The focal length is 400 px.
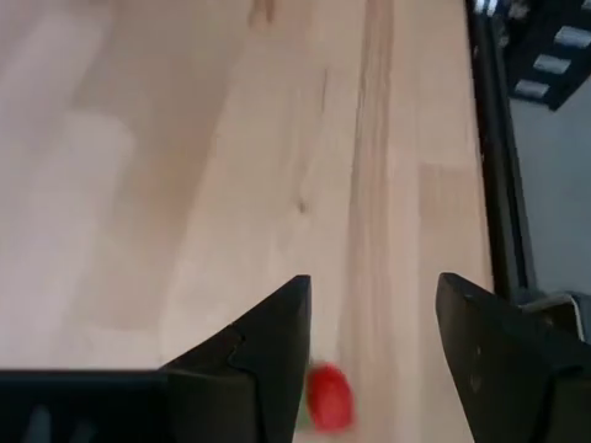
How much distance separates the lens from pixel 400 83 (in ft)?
1.001

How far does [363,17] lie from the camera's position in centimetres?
33.5

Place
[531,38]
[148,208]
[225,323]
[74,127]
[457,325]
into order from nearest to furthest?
[457,325], [225,323], [148,208], [74,127], [531,38]

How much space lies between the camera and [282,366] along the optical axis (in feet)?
0.270

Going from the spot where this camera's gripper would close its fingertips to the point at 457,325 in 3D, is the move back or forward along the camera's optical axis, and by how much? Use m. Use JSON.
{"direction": "back", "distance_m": 0.021}

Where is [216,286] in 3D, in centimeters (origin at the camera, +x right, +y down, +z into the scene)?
(-4.3, 3.5, 22.1)

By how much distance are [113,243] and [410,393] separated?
17.9cm

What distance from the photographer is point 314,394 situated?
0.174 m

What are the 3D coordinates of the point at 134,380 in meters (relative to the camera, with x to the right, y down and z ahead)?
(-0.015, 0.015, 0.038)

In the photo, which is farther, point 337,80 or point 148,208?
point 337,80

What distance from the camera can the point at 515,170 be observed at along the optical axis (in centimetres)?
27.2

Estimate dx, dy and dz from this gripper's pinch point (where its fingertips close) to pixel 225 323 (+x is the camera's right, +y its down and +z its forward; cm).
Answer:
(-5.5, 3.3, 10.4)

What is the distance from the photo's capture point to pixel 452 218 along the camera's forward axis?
0.254 metres

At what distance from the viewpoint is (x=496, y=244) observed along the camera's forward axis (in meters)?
0.249

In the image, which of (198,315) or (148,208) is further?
(148,208)

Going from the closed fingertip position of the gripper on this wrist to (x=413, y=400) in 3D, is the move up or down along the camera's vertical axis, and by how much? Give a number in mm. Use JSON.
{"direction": "down", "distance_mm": 73}

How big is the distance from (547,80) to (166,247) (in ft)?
1.786

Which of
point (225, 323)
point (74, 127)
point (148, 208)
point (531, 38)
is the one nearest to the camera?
point (225, 323)

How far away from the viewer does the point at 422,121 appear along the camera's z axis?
0.950ft

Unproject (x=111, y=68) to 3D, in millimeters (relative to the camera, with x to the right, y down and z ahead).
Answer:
(-125, -105, 283)

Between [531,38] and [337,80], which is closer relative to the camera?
[337,80]

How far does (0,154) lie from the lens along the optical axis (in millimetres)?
246

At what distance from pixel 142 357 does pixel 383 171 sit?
7.09 inches

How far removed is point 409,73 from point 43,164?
10.26 inches

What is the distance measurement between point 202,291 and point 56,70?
0.605ft

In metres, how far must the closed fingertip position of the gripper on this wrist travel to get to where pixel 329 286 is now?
0.119

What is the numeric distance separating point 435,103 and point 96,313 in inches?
10.41
